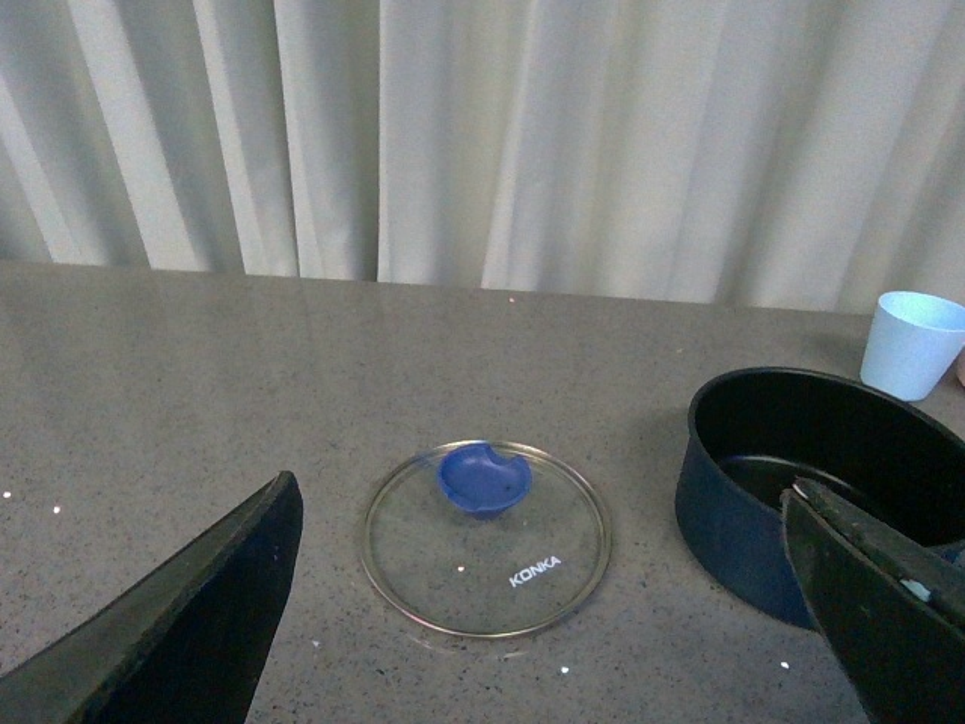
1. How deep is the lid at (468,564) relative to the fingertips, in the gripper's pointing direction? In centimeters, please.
19.4
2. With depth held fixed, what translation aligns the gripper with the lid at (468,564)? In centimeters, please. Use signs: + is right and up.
[-1.7, -23.0]
